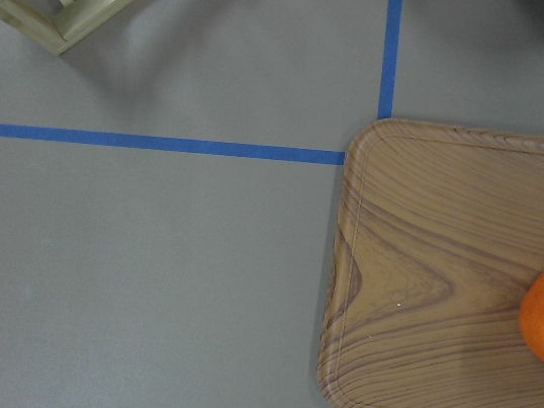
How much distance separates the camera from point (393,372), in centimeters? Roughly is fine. Close to 33 centimeters.
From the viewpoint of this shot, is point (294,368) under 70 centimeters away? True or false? true
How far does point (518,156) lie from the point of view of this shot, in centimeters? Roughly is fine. Looks like 32 centimeters.
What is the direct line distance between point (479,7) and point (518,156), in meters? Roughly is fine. Somewhere around 0.11 meters.
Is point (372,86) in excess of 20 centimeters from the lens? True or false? true
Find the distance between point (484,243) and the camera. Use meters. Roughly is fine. Maybe 0.33 meters.
